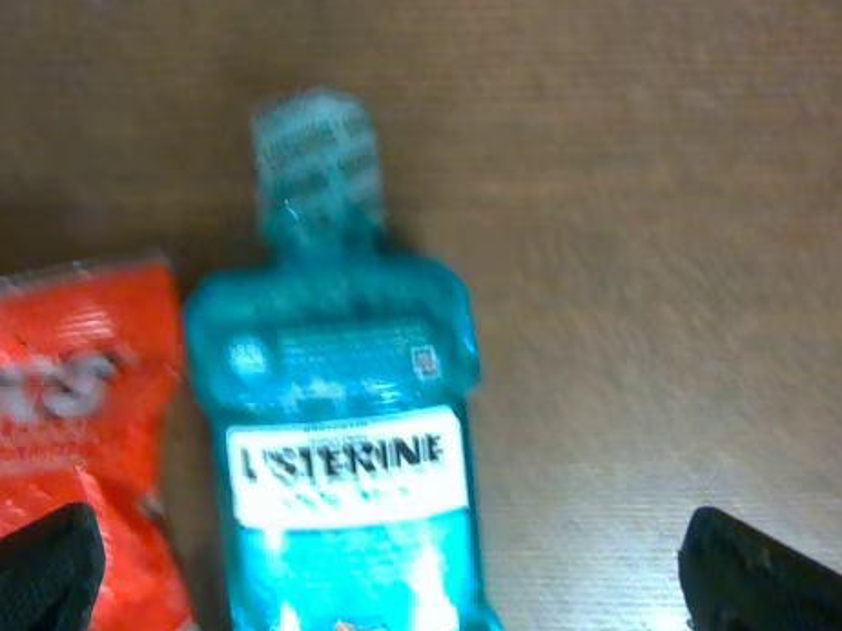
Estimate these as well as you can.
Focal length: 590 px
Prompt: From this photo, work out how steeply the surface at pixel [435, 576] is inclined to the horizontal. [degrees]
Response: 17 deg

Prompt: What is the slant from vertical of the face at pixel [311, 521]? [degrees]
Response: 86 deg

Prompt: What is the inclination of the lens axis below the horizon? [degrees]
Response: 88 deg

